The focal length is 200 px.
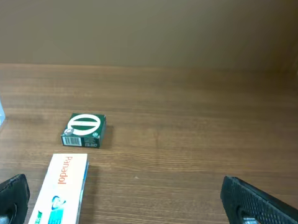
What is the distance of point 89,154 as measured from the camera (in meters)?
0.318

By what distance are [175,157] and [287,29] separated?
531 mm

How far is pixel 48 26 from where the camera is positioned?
0.531 metres

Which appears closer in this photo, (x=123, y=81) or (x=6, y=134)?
(x=6, y=134)

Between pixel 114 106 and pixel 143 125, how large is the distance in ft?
0.288

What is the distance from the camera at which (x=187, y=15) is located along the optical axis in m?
0.553

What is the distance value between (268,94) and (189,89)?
0.199 m

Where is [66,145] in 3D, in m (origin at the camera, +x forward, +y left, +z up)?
(0.329, 0.139, -0.056)

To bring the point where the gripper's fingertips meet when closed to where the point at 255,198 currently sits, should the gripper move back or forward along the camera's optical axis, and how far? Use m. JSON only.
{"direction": "back", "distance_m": 0.019}

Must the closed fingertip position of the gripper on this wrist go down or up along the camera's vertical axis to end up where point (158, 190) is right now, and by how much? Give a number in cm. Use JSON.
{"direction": "down", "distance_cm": 7.4}

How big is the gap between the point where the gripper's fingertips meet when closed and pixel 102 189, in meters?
0.200

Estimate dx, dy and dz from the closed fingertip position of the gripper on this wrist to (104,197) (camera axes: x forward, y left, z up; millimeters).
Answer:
(169, 50, -79)

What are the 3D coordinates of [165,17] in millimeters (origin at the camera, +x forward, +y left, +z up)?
(549, -43, 257)

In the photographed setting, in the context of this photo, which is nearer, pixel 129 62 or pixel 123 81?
pixel 123 81

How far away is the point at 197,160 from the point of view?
334 millimetres

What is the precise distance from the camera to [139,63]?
24.36 inches

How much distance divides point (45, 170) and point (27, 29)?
1.440 feet

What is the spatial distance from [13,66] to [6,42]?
72 mm

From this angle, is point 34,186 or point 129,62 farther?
point 129,62

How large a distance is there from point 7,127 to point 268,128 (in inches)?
19.78

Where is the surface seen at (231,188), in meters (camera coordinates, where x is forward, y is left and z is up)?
(0.091, -0.036, -0.033)

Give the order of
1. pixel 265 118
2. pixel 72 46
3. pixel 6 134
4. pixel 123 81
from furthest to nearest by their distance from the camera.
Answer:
1. pixel 72 46
2. pixel 123 81
3. pixel 265 118
4. pixel 6 134

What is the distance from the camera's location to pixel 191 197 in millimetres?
278

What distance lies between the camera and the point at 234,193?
0.291ft

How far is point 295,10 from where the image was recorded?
0.571 meters

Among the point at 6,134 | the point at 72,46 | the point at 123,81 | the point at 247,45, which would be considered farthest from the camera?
the point at 247,45

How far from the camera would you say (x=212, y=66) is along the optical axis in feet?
2.122
